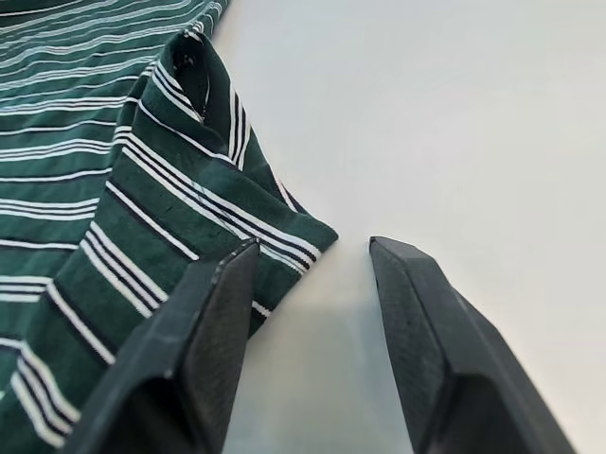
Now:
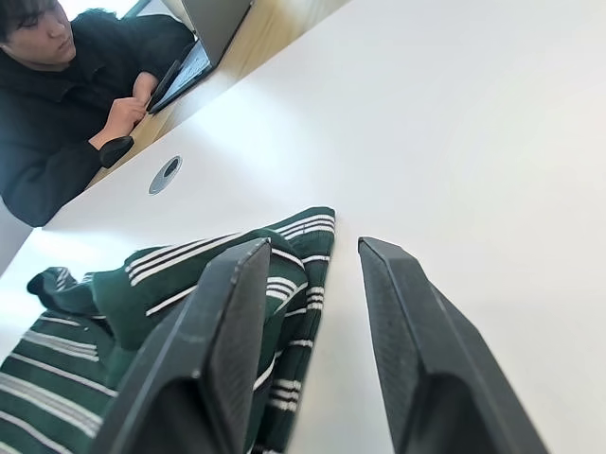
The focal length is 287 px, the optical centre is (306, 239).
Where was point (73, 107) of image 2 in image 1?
out of view
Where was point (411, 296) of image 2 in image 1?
on the gripper
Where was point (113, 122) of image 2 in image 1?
out of view
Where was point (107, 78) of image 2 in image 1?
out of view
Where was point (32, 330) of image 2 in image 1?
out of view
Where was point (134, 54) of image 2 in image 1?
out of view
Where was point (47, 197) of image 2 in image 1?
out of view
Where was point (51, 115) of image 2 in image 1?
out of view
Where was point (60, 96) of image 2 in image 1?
out of view
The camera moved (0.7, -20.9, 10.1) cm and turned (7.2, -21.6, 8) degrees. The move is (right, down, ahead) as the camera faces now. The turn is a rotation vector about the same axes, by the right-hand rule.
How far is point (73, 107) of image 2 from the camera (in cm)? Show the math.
In image 1: out of view, so can't triangulate
Depth ≈ 73.6 cm
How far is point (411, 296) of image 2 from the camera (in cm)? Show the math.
In image 1: it moves with the camera, so can't triangulate
Depth ≈ 6.3 cm
